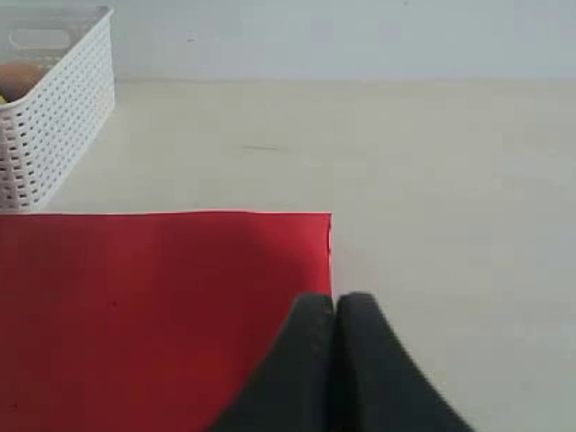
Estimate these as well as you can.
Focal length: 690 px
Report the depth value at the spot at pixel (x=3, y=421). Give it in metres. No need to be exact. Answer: I'd estimate 0.35 m.
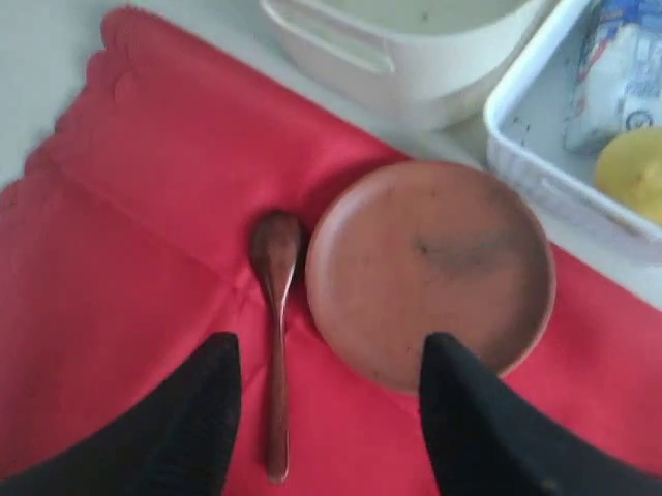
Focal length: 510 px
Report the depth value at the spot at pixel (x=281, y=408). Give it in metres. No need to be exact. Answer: I'd estimate 0.33 m.
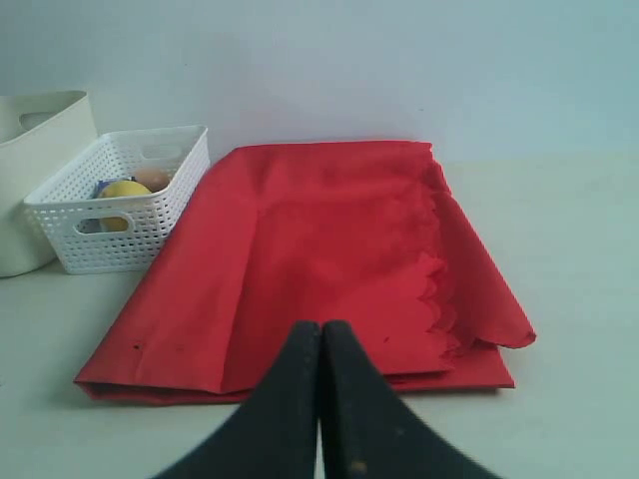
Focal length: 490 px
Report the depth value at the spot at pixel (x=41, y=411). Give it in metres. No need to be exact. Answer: I'd estimate 0.36 m.
